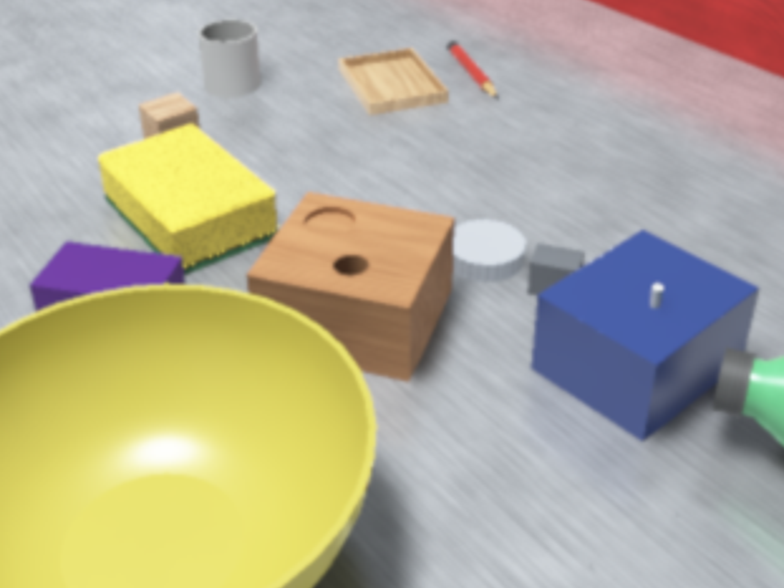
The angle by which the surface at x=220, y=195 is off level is 1 deg.
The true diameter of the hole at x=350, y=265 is 19 mm.
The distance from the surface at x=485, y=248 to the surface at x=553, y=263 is 46 mm.
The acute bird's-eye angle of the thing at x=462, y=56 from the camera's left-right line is 73 deg.
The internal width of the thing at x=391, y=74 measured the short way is 58 mm.
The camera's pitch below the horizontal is 38 deg.
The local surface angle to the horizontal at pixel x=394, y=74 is 1 deg.
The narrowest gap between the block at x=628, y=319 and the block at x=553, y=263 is 20 mm.
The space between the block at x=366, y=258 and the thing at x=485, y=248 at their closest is 12 mm.
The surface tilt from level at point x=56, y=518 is 13 deg.
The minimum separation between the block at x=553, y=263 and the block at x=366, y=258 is 42 mm.
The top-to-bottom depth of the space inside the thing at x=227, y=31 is 43 mm.
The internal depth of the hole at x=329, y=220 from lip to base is 4 mm.
